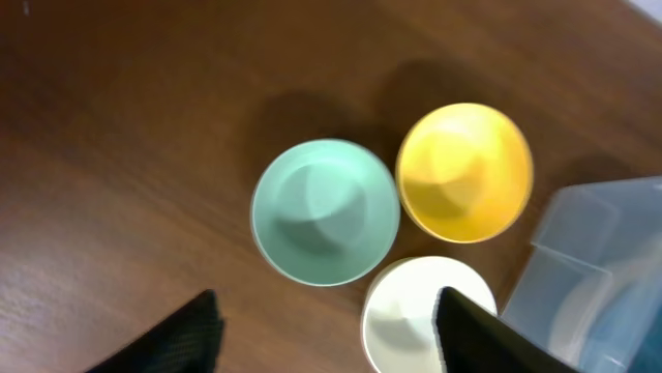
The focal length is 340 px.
**Question:** Is the width of the teal cup small enough for fingers that open to 20 cm?
**Answer:** Yes.

**Question:** To get the teal cup onto the white bowl located at 398,331, is the required image direction down or up?
**Answer:** down

**Question:** Does the teal cup need to move down or up in the image so that it reaches the container located at 582,309?
**Answer:** down

**Question:** Horizontal position check: is the container located at 582,309 right or left of the white bowl located at 398,331 in the image?
**Answer:** right

**Question:** Which direction, right or left, would a robot push the container located at 582,309 to get it to the teal cup?
**Answer:** left

